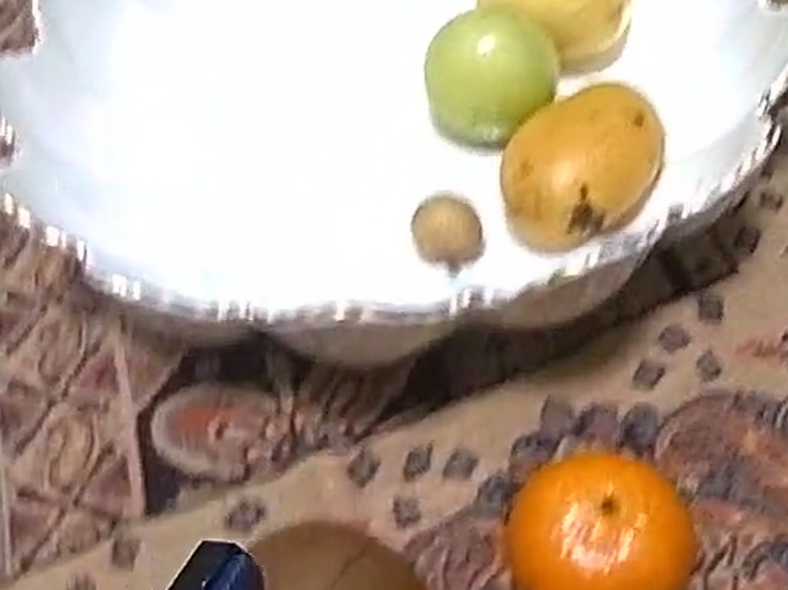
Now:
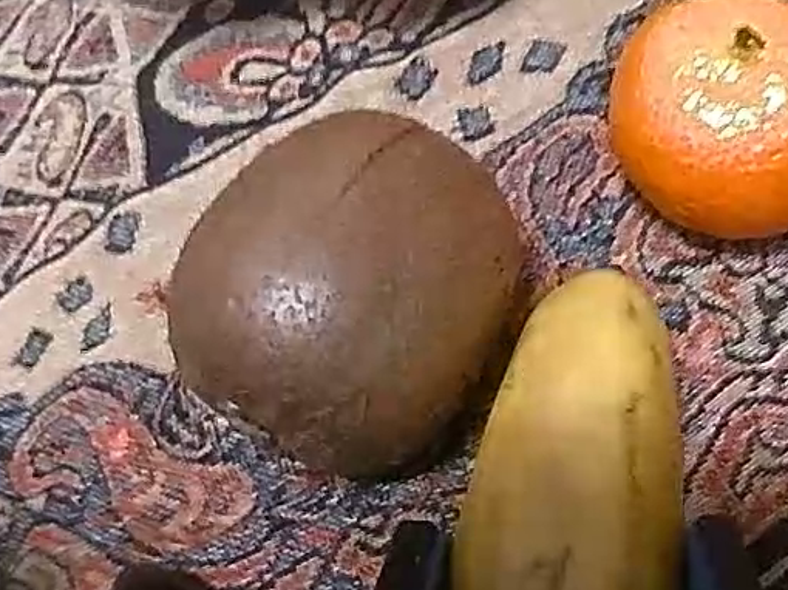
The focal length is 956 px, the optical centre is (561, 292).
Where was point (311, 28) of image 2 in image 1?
[282, 406]
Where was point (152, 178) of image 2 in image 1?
[149, 509]
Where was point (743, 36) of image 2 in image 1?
[608, 502]
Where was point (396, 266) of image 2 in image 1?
out of view
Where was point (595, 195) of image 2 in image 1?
[491, 582]
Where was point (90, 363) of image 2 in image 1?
out of view
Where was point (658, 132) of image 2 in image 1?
[542, 560]
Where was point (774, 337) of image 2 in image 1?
out of view
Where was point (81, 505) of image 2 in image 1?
out of view
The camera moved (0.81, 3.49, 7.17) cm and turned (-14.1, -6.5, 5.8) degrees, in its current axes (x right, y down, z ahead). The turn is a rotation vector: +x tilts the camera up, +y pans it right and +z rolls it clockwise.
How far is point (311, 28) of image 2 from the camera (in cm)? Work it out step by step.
In image 1: (282, 406)
Lens distortion: too large to triangulate
Depth by eye ≈ 21.8 cm
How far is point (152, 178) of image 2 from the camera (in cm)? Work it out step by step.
In image 1: (149, 509)
Lens distortion: too large to triangulate
Depth by eye ≈ 20.7 cm
